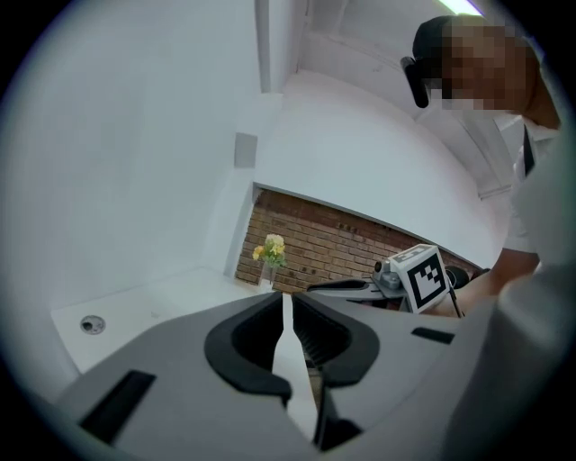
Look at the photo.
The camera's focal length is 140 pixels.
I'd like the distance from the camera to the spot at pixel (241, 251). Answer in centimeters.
Around 98.0 cm.
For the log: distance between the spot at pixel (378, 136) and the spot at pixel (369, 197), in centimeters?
Around 68.2 cm.
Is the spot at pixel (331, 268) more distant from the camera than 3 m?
No.
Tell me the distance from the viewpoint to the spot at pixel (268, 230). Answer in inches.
Around 39.8 in.
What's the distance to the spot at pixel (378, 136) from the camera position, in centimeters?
Around 99.1 cm.
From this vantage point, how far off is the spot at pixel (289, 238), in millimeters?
Around 1015 mm.
